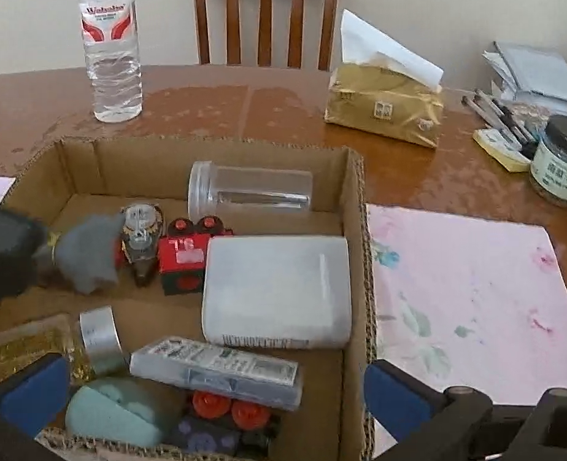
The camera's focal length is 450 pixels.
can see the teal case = True
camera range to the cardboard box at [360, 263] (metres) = 0.26
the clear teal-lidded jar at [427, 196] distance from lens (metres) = Not in the image
